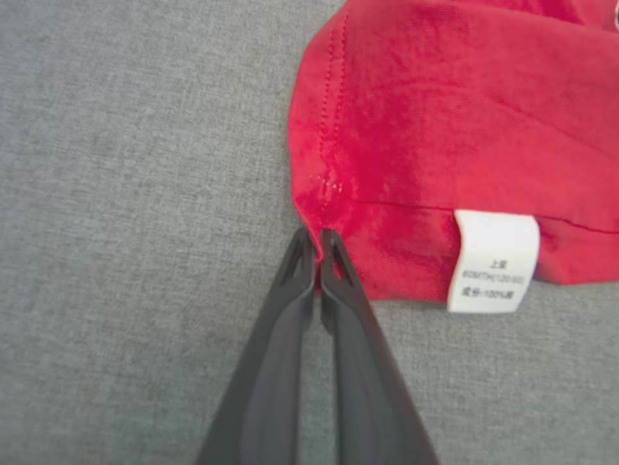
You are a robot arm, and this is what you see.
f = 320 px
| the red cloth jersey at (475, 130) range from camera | 100 millimetres |
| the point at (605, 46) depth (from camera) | 100 millimetres |
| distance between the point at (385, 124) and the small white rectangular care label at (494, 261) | 52 millimetres |
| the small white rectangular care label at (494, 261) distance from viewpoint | 87 millimetres |
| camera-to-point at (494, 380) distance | 102 millimetres |
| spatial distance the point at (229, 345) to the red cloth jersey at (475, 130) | 101 millimetres |
